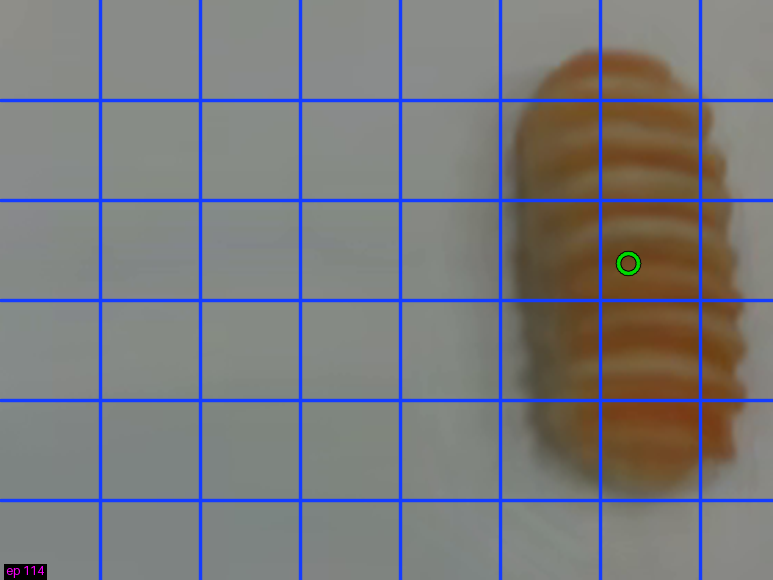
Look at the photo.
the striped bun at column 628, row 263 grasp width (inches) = 2.6
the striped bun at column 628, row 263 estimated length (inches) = 5.8
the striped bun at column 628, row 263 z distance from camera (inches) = 20.0
